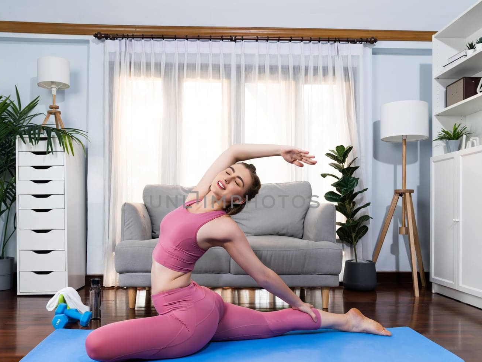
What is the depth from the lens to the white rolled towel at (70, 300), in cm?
260.7
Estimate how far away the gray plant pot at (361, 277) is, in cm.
360.7
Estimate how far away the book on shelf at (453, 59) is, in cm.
336.2
